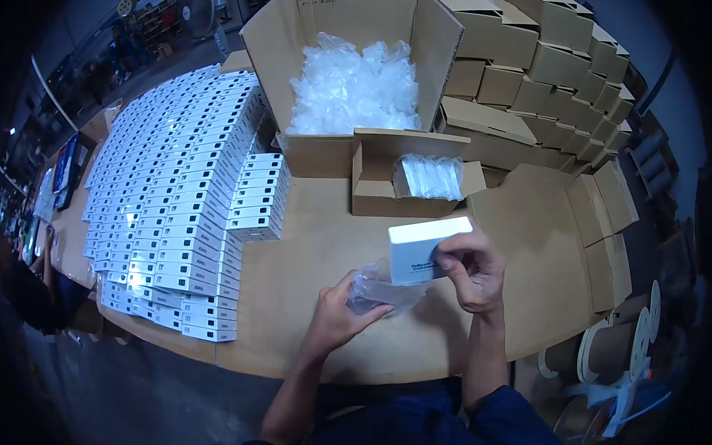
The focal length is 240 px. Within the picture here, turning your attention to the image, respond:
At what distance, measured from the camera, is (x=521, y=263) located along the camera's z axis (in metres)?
0.47

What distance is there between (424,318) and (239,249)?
0.41 meters

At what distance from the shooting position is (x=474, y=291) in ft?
0.75

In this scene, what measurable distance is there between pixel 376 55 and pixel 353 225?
40.4cm

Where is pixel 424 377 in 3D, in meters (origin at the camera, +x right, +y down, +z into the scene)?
(0.139, 0.311, 0.386)

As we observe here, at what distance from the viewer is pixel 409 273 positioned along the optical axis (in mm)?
262

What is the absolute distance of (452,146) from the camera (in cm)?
41.4

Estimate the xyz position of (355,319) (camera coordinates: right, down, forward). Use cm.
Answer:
(-0.1, 13.6, 31.4)

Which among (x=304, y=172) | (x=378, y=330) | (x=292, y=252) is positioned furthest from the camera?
(x=304, y=172)

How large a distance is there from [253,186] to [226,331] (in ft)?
0.97

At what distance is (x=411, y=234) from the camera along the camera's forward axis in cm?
22.2

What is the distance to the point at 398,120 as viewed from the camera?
0.48 meters

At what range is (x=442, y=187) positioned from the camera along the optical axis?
436 mm

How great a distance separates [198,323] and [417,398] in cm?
45.7

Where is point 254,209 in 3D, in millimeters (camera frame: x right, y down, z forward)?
(-195, -25, 425)

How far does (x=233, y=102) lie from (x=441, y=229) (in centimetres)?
49.4

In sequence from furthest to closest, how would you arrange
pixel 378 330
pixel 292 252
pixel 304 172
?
1. pixel 304 172
2. pixel 292 252
3. pixel 378 330

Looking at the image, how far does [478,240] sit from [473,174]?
0.28 metres

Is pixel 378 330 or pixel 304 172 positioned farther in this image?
pixel 304 172

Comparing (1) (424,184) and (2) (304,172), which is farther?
(2) (304,172)

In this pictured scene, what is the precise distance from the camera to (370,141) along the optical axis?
48.0 cm

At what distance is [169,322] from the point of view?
1.057 ft
